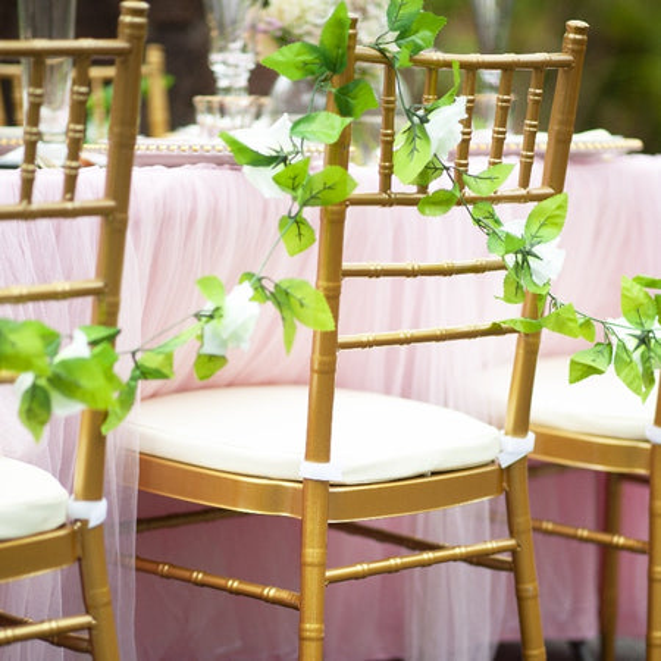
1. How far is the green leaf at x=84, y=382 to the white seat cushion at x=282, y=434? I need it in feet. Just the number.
1.9
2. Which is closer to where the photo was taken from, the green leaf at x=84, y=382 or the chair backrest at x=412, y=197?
green leaf
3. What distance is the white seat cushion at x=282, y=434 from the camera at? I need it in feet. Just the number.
8.3
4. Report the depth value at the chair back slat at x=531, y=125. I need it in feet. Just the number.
8.2
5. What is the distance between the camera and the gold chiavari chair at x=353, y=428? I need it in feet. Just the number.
8.4
